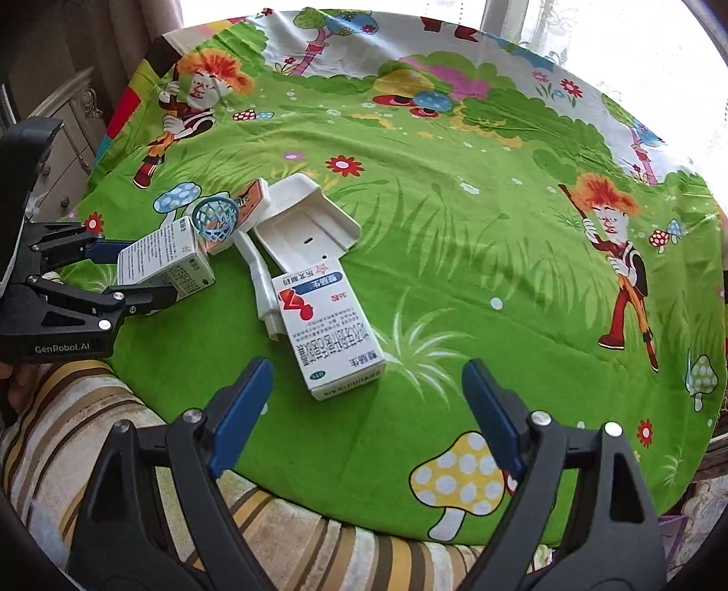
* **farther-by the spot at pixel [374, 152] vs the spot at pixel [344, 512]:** 152 mm
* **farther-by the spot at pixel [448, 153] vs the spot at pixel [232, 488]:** 176 mm
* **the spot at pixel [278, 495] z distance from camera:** 123 mm
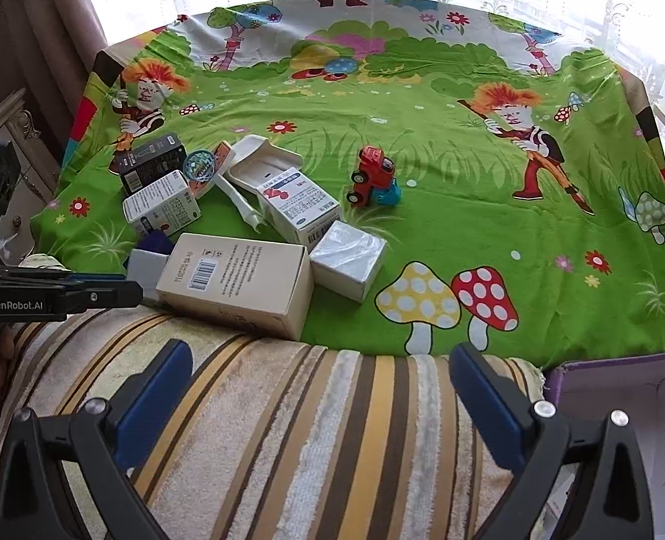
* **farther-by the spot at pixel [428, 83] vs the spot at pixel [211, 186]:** 116 mm
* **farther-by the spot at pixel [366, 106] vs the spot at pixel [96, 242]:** 111 mm
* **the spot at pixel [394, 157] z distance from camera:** 313 mm
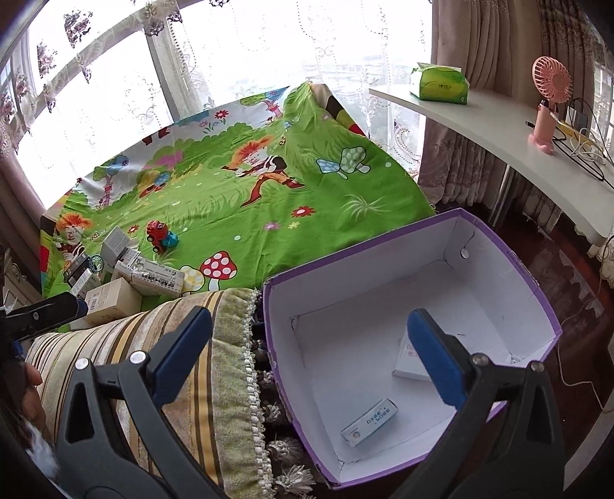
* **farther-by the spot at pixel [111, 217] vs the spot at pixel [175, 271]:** 227 mm
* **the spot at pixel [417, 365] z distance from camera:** 236 mm
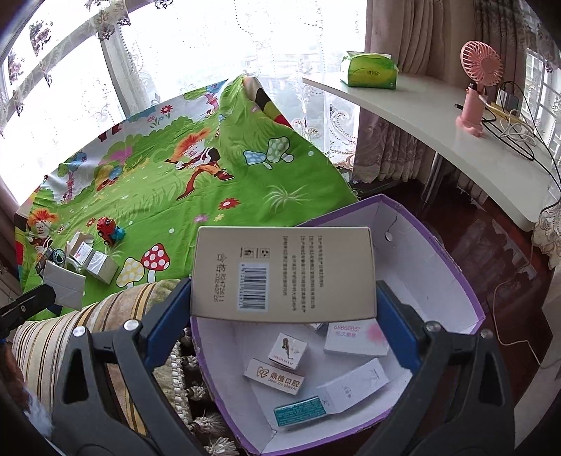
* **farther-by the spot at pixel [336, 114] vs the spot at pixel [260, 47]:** 316 mm
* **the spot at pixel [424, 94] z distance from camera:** 408 mm
